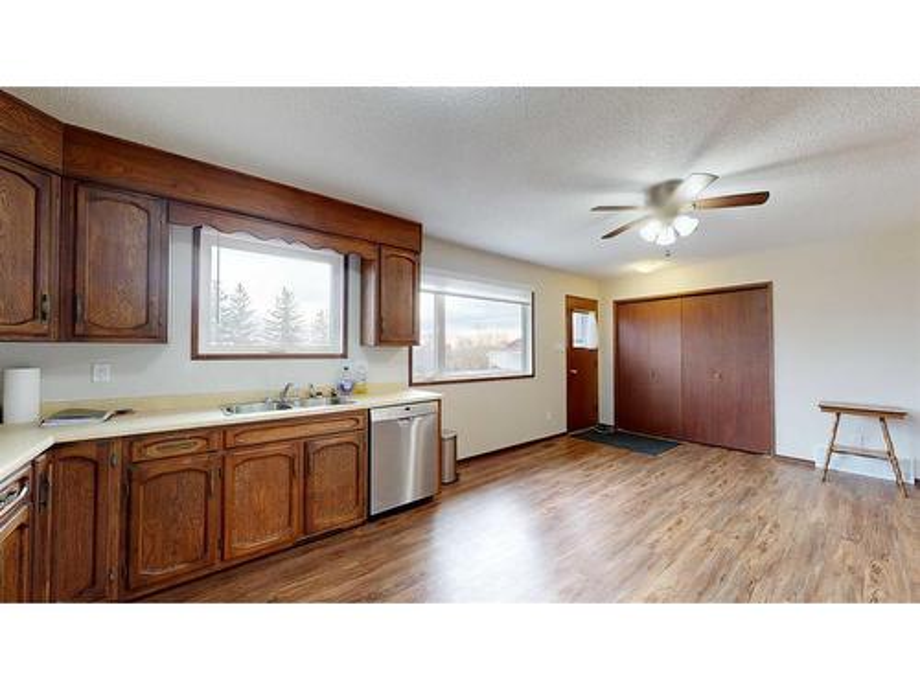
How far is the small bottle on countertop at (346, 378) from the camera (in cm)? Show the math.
Edges: (349, 365), (343, 396)
Physical size ~ 24.9 cm
Apparent size = sqrt((349 - 343)**2 + (396 - 365)**2) = 32 px
Focal length ~ 370 px
Distance from the camera = focal length * physical size / apparent size = 370 * 24.9 / 32 = 287.9 cm
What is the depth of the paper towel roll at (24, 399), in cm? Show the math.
Edges: (21, 367), (21, 424)
Physical size ~ 27.1 cm
Apparent size = 424 - 367 = 57 px
Distance from the camera = focal length * physical size / apparent size = 370 * 27.1 / 57 = 175.9 cm
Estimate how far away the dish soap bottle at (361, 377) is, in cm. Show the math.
Edges: (362, 363), (361, 395)
Physical size ~ 26.4 cm
Apparent size = sqrt((362 - 361)**2 + (395 - 363)**2) = 32 px
Distance from the camera = focal length * physical size / apparent size = 370 * 26.4 / 32 = 305.2 cm
